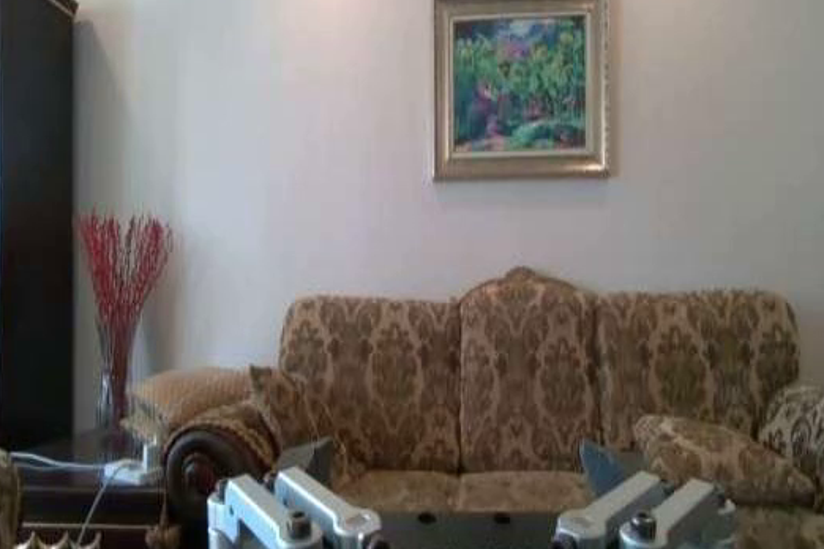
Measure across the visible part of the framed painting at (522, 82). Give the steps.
Physical size: about 76.5 cm
Endpoints: (436, 84), (608, 82)
Size in pixels = sqrt((608 - 436)^2 + (84 - 82)^2) = 172 px
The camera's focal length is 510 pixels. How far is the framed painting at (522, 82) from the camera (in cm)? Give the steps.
Distance = focal length * physical size / size in pixels = 510 * 76.5 / 172 = 226.8 cm
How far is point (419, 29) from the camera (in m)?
2.360
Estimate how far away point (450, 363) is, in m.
2.013
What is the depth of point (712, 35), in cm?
224.5
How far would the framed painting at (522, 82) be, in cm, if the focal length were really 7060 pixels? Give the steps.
Distance = focal length * physical size / size in pixels = 7060 * 76.5 / 172 = 3140.1 cm
